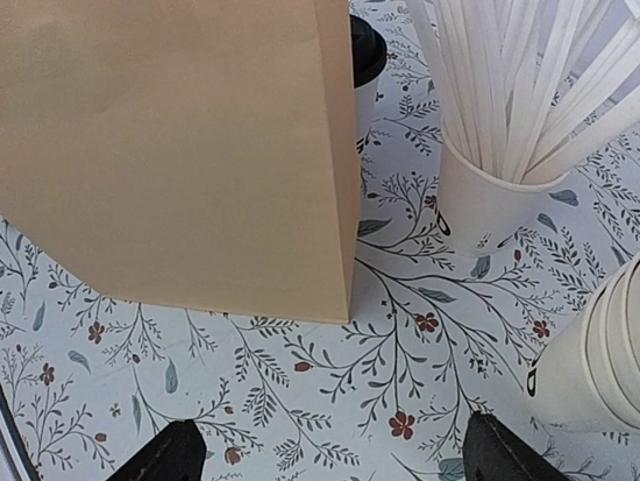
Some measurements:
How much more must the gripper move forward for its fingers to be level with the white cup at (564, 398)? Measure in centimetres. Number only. 5.6
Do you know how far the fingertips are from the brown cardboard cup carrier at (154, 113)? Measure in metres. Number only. 0.111
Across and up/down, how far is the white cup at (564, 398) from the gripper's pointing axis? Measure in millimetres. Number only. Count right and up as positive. 125, -62
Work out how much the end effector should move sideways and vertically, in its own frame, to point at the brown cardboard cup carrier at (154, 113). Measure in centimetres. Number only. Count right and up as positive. -5.6, 7.4
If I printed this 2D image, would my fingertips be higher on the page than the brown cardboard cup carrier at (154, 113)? no
